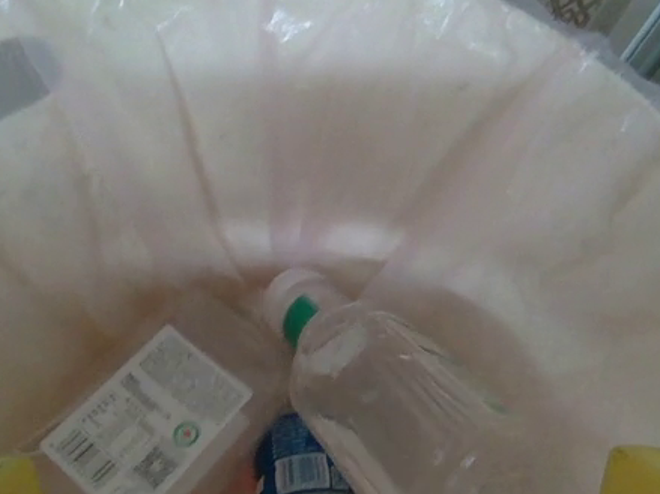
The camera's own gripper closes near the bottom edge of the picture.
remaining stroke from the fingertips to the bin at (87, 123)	5.7 inches.
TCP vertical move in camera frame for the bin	Up.
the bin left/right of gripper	Left.
